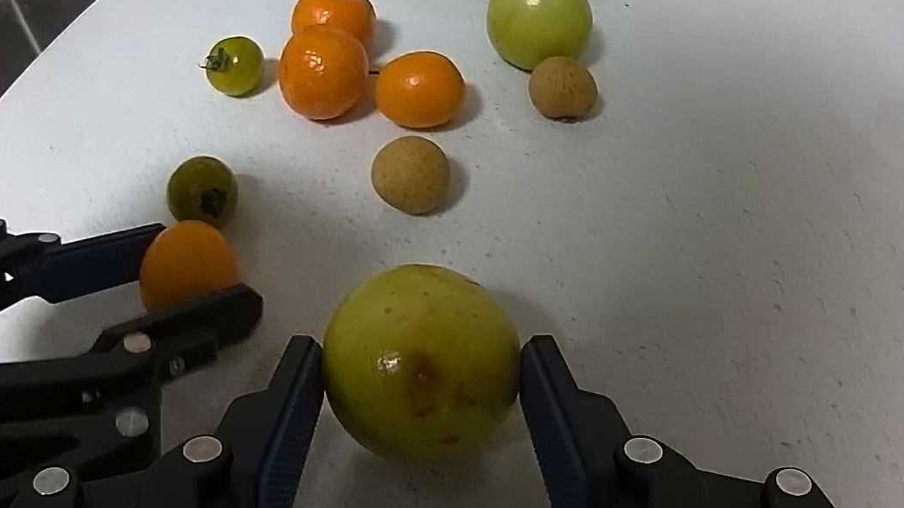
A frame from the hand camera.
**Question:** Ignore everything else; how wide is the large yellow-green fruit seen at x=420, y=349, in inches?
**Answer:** 1.7 in

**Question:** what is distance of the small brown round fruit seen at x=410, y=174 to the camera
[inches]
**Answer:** 7.2 in

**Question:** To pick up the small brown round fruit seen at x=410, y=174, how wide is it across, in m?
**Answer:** 0.028 m

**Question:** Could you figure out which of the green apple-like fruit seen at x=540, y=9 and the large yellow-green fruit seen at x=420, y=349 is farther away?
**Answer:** the green apple-like fruit

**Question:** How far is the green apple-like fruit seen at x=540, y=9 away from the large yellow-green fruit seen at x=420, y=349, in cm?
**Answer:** 16.7 cm

